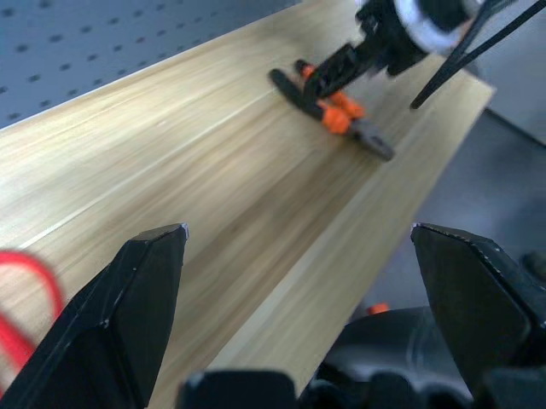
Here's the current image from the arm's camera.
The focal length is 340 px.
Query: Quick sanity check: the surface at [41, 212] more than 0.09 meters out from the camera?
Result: Yes.
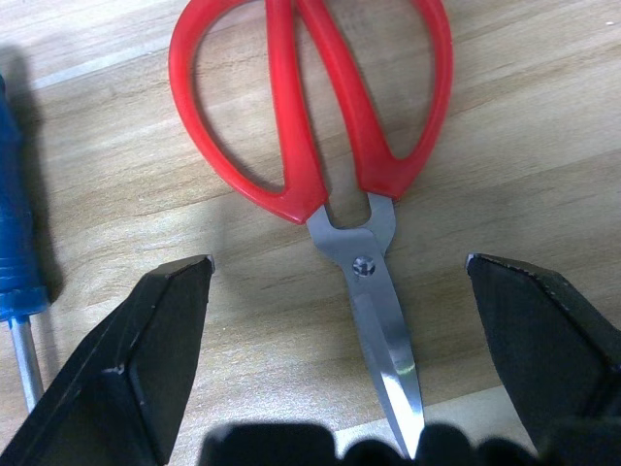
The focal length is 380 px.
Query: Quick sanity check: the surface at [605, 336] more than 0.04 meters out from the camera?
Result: Yes.
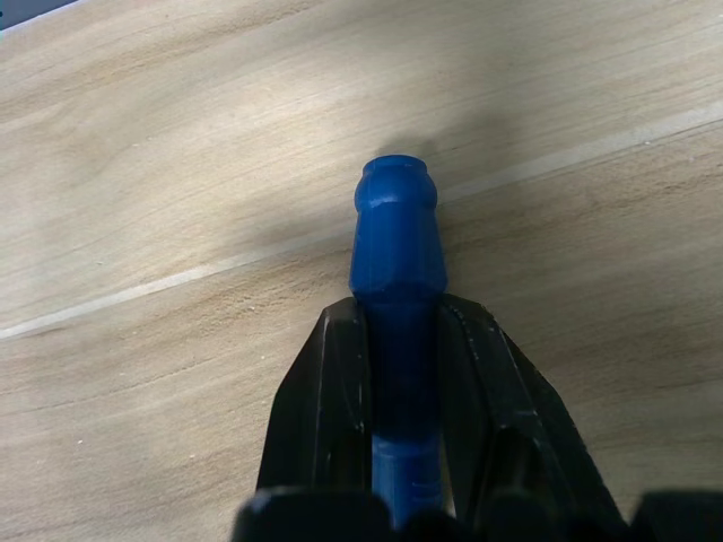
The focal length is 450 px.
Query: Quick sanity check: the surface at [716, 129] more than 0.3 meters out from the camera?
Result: No.
